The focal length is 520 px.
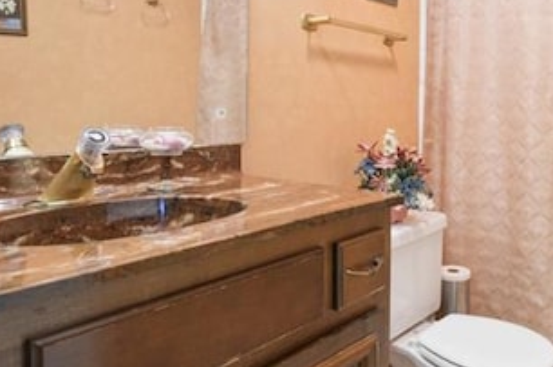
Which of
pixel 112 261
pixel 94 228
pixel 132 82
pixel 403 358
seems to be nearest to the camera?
pixel 112 261

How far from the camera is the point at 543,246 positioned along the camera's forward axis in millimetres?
1895

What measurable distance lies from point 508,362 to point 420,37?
137 centimetres

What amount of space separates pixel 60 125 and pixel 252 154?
537mm

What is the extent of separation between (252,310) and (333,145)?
1.08 metres

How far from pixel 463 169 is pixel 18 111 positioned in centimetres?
159

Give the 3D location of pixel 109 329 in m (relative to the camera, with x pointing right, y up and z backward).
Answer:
(-0.19, -0.17, -0.70)

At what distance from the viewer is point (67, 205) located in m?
1.10

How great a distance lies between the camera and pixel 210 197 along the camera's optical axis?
1.15 m

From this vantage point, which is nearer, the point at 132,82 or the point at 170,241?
the point at 170,241

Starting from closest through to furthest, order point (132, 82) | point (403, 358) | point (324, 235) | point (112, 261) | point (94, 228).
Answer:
point (112, 261), point (324, 235), point (94, 228), point (132, 82), point (403, 358)

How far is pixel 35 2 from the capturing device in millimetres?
1166

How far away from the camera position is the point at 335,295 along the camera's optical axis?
3.28 ft

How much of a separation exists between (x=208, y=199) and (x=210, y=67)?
0.48 meters

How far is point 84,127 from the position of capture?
1273 mm

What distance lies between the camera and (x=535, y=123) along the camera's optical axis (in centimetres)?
185

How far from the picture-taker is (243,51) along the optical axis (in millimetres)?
1523

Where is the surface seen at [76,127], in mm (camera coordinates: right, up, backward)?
(-431, 133, -1263)

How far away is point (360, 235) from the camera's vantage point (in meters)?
1.04

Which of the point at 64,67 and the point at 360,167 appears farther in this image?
the point at 360,167

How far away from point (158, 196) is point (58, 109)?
0.29 meters

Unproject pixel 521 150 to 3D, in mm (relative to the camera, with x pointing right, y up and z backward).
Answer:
(967, 121, -1909)

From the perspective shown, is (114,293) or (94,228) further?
(94,228)
